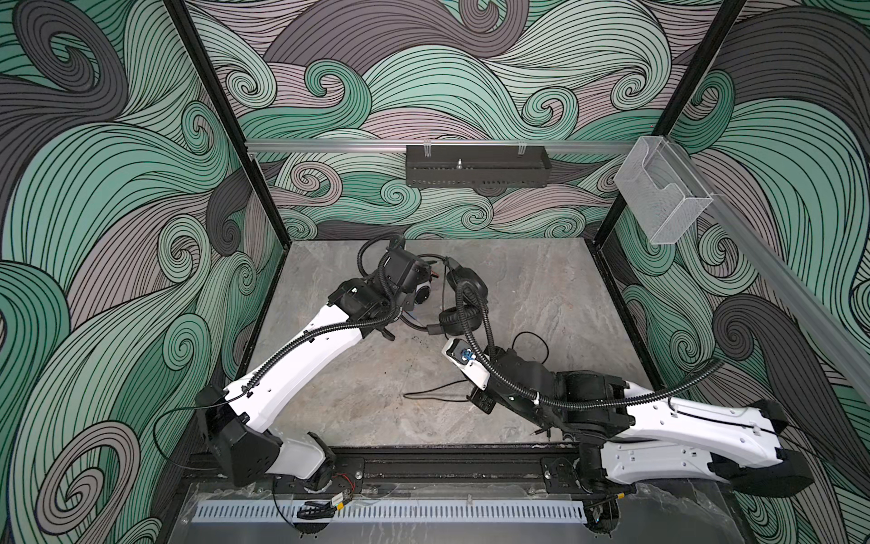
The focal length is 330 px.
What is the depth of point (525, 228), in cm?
125.8
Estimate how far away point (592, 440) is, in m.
0.418
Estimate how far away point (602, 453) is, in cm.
64.3
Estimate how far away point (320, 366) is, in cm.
46.6
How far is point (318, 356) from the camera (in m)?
0.452
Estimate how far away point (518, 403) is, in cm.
43.9
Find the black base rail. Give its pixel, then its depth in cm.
(453, 464), 76.9 cm
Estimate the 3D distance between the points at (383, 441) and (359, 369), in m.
0.200
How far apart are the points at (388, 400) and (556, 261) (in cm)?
76.4
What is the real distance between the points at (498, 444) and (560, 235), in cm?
80.8
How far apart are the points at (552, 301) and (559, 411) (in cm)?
67.7
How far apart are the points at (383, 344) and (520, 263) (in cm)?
56.9
